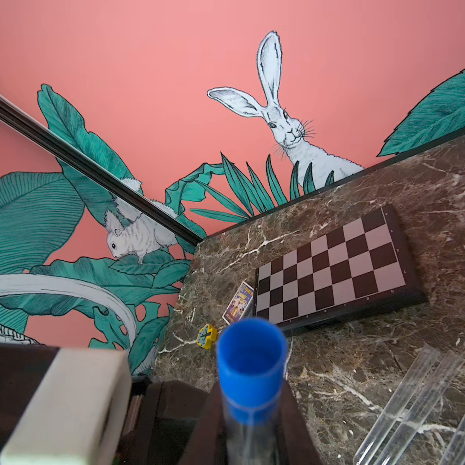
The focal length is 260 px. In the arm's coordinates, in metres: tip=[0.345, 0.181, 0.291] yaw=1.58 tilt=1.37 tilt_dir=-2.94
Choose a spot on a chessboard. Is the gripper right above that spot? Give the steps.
Chessboard: pixel (347, 276)
Going straight down, the gripper lands: below the picture
Offset right in the picture ≈ -0.030 m
Offset up in the picture ≈ 0.216 m
Picture right, in the arm's axes = (cos(yaw), sin(yaw)) = (cos(1.58), sin(1.58)) = (-0.009, 1.000)
Picture up, in the arm's axes = (-sin(yaw), cos(yaw)) = (-1.000, -0.009)
Move = offset right × picture right + offset up × picture up = -0.030 × (-0.009, 1.000) + 0.216 × (-1.000, -0.009) = (-0.216, -0.032) m
New position = tip + move = (0.345, 0.181) + (-0.216, -0.032) = (0.129, 0.149) m
Length of the move = √((-0.216)² + (-0.032)²) = 0.218 m
Lined up (within 0.02 m)? 0.218 ≥ 0.02, so no
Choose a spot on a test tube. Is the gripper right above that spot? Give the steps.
Test tube: pixel (427, 357)
Going straight down, the gripper lands: below the picture
Offset right in the picture ≈ 0.017 m
Offset up in the picture ≈ 0.097 m
Picture right, in the arm's axes = (cos(yaw), sin(yaw)) = (cos(1.58), sin(1.58)) = (-0.009, 1.000)
Picture up, in the arm's axes = (-sin(yaw), cos(yaw)) = (-1.000, -0.009)
Move = offset right × picture right + offset up × picture up = 0.017 × (-0.009, 1.000) + 0.097 × (-1.000, -0.009) = (-0.097, 0.016) m
New position = tip + move = (0.345, 0.181) + (-0.097, 0.016) = (0.248, 0.197) m
Length of the move = √((-0.097)² + 0.016²) = 0.098 m
Lined up (within 0.02 m)? 0.098 ≥ 0.02, so no
